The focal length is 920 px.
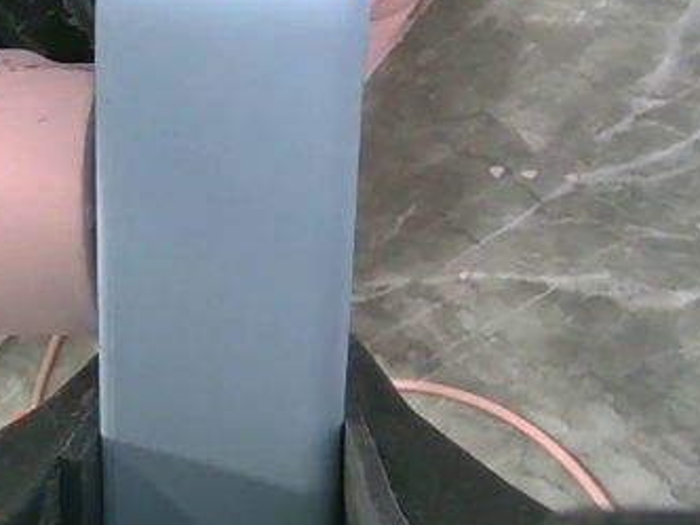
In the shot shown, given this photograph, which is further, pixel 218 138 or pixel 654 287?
pixel 654 287

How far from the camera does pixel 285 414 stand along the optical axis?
0.324 feet

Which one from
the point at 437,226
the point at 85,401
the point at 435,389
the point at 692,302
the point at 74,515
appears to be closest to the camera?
the point at 74,515

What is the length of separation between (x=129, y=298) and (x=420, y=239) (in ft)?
0.672

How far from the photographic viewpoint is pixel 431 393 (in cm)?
27.0

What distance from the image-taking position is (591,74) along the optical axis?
0.952ft

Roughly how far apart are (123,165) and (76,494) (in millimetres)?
32

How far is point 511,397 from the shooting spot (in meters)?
0.259

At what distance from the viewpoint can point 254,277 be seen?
0.095m

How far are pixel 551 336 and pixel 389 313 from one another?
0.168ft

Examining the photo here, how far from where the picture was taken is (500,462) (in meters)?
0.252

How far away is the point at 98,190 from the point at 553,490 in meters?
0.183

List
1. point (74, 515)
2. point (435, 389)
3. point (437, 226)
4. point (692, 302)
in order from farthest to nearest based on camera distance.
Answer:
point (437, 226), point (435, 389), point (692, 302), point (74, 515)

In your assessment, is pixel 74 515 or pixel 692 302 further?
pixel 692 302

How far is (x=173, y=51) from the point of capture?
8.9 cm

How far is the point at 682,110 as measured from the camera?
272 mm

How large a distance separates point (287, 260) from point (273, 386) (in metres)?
0.014

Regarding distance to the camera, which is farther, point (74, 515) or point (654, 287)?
point (654, 287)

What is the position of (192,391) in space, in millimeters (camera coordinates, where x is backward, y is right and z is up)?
(-97, -17, -14)

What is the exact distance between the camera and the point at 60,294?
10.3 cm

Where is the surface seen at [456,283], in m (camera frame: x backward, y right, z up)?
(-0.281, 0.031, -0.006)

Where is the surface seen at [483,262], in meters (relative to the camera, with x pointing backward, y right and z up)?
(-0.280, 0.039, 0.000)

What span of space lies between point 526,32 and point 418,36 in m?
0.040
